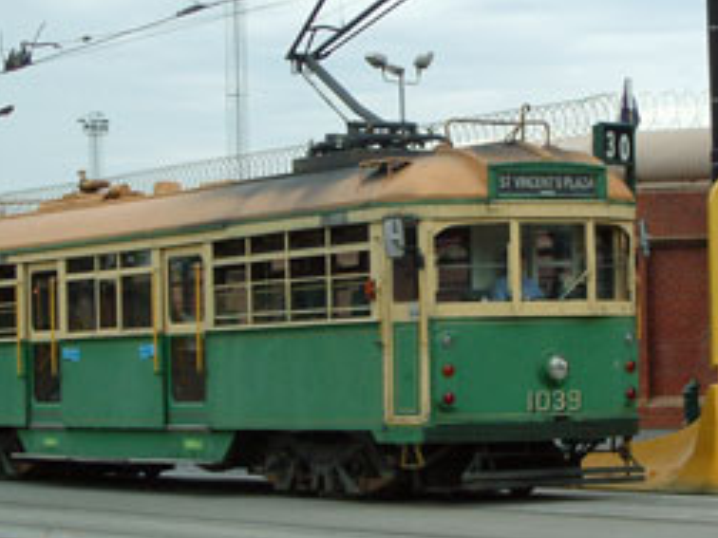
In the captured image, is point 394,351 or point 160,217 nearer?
point 394,351

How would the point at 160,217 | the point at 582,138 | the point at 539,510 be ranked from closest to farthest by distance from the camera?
1. the point at 539,510
2. the point at 160,217
3. the point at 582,138

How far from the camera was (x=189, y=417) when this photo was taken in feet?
69.1

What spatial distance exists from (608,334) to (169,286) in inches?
193

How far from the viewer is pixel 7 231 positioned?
24596 mm

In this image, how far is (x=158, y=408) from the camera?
2146 centimetres

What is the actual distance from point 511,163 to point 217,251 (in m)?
3.51

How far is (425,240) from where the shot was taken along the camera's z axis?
59.4 ft

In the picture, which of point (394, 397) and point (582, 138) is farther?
point (582, 138)

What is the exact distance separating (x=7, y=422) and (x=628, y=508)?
31.0ft

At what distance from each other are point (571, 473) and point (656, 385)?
1717 cm

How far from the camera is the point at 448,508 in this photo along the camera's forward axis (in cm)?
1805

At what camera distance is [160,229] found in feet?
70.0

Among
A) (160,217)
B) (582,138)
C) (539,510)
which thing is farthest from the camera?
(582,138)

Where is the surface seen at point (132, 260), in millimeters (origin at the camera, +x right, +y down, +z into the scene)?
(-2322, -90, 21812)

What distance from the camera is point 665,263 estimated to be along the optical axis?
35637mm

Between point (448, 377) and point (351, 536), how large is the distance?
2876 mm

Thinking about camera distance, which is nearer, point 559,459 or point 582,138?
point 559,459

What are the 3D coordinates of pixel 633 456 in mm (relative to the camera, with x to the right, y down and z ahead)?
(2690, 1846, 20430)

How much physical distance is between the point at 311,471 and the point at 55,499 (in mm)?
2903

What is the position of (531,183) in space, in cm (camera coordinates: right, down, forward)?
(151, -75, 1838)

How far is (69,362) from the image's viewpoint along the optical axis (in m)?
23.1

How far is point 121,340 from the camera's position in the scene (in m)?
22.0
